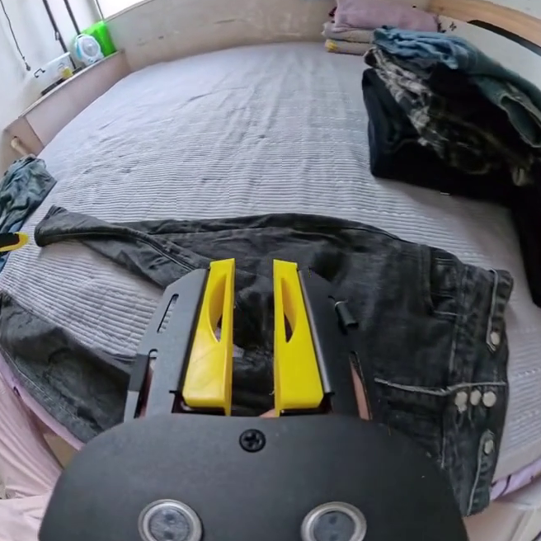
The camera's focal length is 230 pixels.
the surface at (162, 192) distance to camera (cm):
45
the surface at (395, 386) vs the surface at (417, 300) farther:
surface at (417, 300)
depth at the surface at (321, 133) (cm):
51
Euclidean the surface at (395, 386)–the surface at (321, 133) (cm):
55
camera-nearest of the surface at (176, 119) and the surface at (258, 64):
surface at (176, 119)
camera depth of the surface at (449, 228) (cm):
34
